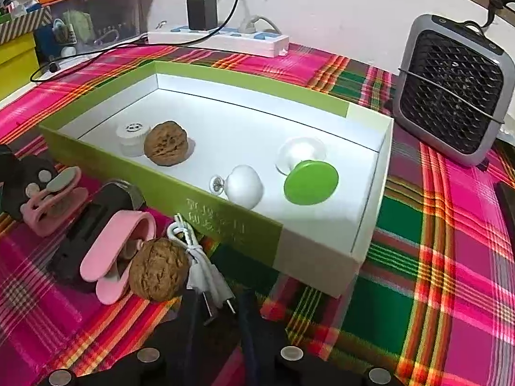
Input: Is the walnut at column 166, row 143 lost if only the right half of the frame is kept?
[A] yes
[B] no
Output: A
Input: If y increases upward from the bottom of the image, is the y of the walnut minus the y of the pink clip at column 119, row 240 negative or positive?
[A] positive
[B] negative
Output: A
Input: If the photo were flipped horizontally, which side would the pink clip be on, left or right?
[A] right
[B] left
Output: A
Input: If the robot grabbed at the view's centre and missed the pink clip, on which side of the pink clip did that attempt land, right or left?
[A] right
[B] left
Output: A
